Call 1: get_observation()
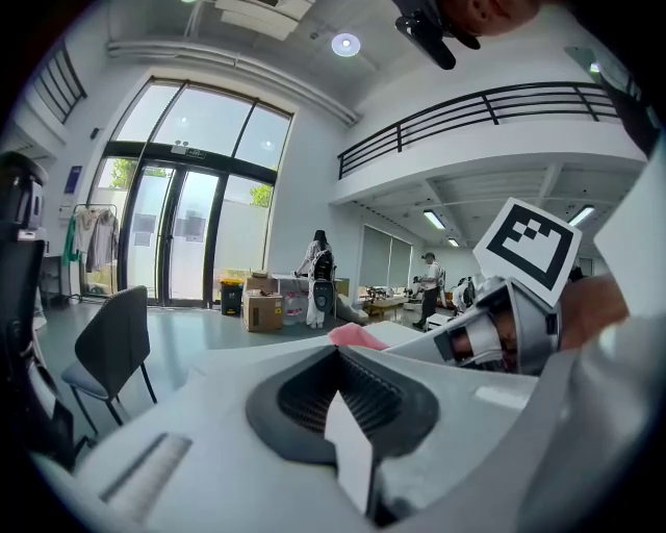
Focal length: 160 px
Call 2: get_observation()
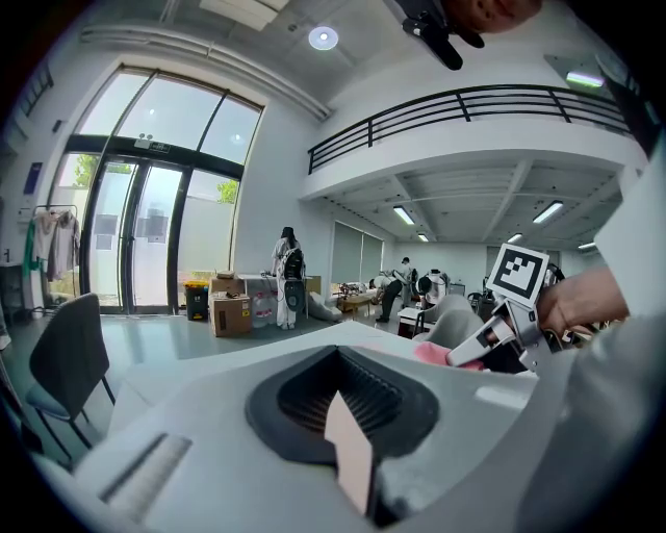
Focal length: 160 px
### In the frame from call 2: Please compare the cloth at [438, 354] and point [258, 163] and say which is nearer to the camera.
the cloth at [438, 354]

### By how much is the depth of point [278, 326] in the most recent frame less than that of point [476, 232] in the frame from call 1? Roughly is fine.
1.5 meters

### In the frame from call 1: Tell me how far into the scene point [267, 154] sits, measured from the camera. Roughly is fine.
around 2.5 meters

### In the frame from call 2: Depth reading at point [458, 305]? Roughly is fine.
around 1.1 meters

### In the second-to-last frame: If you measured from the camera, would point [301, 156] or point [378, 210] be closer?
point [301, 156]

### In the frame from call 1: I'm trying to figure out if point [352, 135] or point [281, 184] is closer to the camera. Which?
point [281, 184]

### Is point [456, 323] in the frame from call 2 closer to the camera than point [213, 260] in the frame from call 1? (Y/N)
Y

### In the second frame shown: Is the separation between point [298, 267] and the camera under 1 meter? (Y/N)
N

